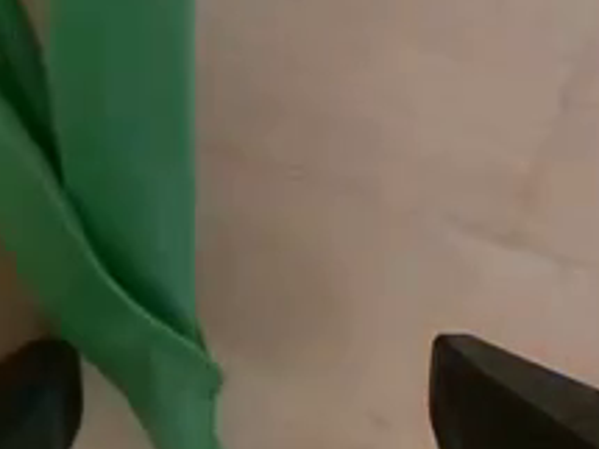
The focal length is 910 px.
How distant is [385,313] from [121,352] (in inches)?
1.34

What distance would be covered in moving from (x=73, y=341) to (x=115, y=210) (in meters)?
0.016

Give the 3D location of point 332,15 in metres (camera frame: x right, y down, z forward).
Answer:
(0.003, -0.022, 0.098)

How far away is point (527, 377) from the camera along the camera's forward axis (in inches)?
3.65

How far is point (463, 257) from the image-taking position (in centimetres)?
11.6

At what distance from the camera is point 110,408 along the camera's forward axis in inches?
3.99

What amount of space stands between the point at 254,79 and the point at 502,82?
0.103ft

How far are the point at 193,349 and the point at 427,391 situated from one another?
0.115 feet

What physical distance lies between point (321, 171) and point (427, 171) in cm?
1.4

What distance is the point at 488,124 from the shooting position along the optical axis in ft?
0.364

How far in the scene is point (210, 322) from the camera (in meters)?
0.103

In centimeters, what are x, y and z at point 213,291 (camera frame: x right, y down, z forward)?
(-1.0, 0.8, 10.2)

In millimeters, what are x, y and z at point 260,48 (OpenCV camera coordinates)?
(-4, -18, 95)

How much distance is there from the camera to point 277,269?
105mm

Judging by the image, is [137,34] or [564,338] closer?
[137,34]

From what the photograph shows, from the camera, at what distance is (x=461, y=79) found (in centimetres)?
10.7

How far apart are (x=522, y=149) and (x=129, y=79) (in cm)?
5.1

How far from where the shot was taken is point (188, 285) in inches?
3.84

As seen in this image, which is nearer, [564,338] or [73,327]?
[73,327]

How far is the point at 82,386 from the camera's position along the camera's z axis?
99 millimetres

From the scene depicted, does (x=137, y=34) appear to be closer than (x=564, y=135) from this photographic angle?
Yes
